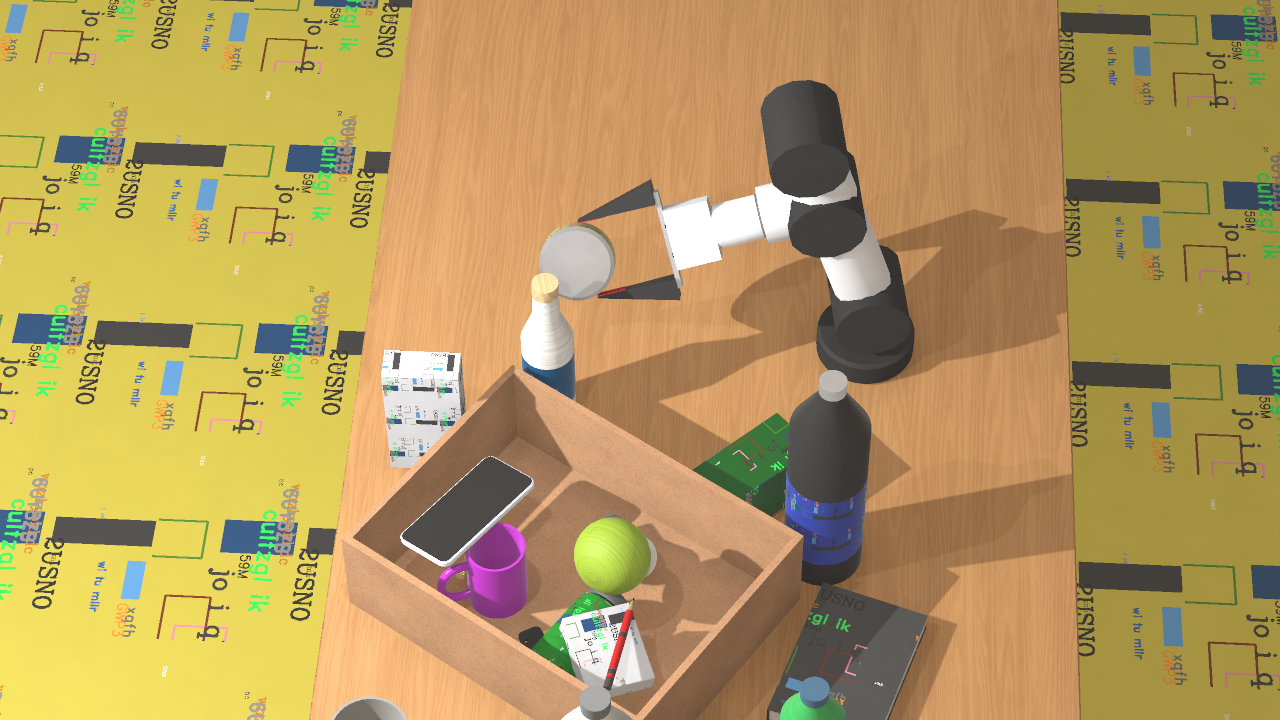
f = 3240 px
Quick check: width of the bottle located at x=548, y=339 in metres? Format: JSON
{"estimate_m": 0.06}
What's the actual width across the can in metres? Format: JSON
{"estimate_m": 0.07}
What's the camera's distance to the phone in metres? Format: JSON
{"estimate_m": 3.55}
